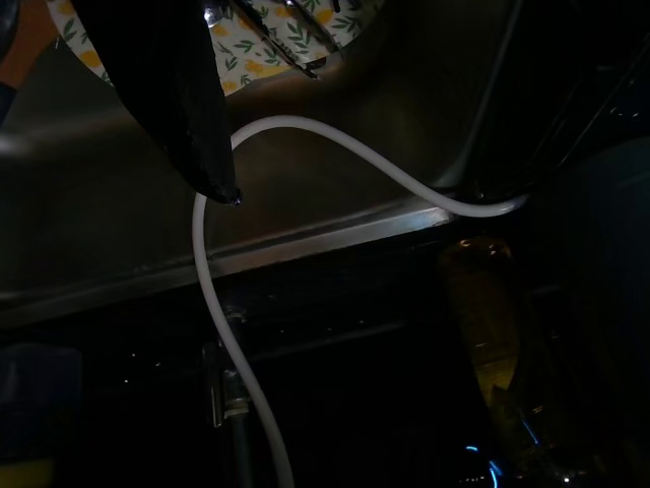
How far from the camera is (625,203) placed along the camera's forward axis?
0.268 m

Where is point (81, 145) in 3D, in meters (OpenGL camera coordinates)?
(-0.262, 0.117, -0.438)

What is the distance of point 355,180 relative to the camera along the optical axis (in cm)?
38.7

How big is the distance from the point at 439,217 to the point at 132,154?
32.6cm

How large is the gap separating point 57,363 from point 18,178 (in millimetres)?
202

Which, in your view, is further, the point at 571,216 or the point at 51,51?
the point at 51,51

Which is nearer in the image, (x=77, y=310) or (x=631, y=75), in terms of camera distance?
(x=631, y=75)

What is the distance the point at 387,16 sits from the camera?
0.370 metres

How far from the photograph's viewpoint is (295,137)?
408 millimetres

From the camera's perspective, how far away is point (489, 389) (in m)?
0.368

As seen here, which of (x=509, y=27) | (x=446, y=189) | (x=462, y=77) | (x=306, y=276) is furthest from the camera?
(x=306, y=276)

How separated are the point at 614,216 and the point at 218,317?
0.323 meters

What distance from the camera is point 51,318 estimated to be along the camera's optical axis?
16.11 inches

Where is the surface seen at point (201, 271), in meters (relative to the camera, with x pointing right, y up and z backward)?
(-0.113, -0.018, -0.380)

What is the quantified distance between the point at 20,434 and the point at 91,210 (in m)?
0.223

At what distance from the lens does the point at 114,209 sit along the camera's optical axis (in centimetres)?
41.4

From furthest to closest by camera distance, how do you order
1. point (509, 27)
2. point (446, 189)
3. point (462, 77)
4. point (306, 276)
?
point (306, 276) → point (446, 189) → point (462, 77) → point (509, 27)

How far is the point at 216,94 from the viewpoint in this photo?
3.28 inches

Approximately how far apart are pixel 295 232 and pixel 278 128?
11.2cm

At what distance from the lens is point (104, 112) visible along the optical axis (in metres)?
0.421

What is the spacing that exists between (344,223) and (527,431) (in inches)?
9.73

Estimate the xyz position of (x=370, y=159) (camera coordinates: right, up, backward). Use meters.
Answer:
(0.043, 0.084, -0.359)

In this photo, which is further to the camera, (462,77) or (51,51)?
(51,51)
